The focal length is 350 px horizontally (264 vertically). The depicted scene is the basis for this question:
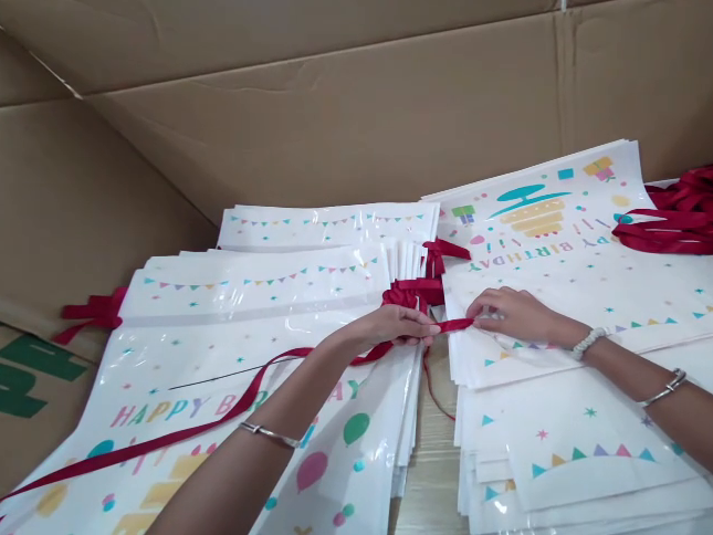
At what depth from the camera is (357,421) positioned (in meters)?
0.42

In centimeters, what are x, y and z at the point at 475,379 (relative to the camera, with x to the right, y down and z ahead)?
(12.8, 16.4, 37.3)

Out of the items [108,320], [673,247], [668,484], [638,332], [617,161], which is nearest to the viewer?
[668,484]

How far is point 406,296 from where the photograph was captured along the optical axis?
51.8 centimetres

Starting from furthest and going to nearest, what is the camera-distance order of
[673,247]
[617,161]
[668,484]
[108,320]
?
[108,320] → [617,161] → [673,247] → [668,484]

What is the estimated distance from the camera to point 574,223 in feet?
1.79

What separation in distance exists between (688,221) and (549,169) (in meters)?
0.26

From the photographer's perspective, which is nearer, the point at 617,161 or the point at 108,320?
the point at 617,161

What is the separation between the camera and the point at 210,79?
0.57 m

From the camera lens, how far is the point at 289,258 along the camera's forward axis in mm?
640

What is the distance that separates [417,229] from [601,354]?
0.38 m

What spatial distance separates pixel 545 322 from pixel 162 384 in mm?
535

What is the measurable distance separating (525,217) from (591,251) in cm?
16.8

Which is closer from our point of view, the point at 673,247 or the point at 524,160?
the point at 673,247

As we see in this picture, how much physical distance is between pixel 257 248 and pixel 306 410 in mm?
429

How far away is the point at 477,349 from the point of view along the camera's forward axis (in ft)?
1.32

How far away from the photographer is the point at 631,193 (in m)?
0.50

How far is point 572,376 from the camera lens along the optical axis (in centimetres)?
32.2

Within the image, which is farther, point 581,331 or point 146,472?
point 146,472

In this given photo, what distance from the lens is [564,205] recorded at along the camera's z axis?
1.837 ft

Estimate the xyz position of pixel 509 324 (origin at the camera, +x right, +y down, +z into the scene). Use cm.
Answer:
(17.2, 9.0, 37.5)

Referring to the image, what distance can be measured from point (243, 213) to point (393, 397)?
526 millimetres

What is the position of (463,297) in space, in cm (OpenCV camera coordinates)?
(15.4, 6.1, 49.5)
